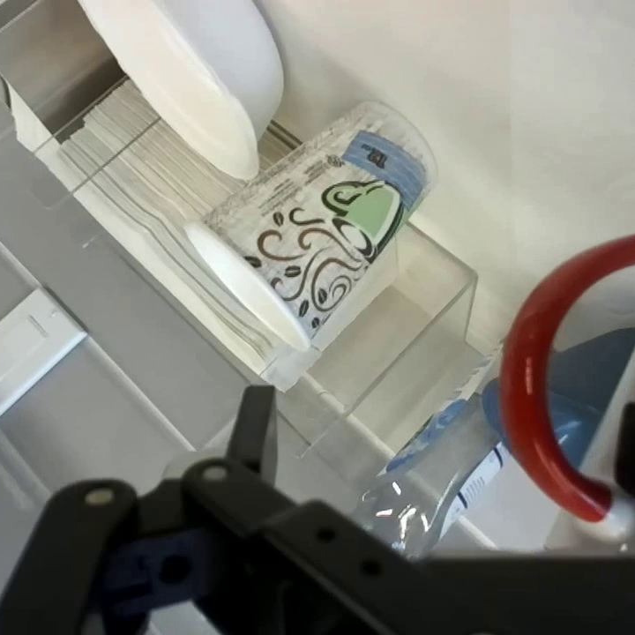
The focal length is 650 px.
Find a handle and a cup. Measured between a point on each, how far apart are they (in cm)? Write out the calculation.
Handle: pixel (580, 495), depth ≈ 14.5 cm
Cup: pixel (290, 241), depth ≈ 30.2 cm
Gap across the image ≈ 10.7 cm
Depth gap = 30.2 − 14.5 = 15.7 cm
Distance = √(gap across the image² + depth gap²) = √(10.7² + 15.7²) = 19.0 cm
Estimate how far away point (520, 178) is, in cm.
28.3
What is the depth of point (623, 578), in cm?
9.1
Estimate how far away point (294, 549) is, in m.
0.087
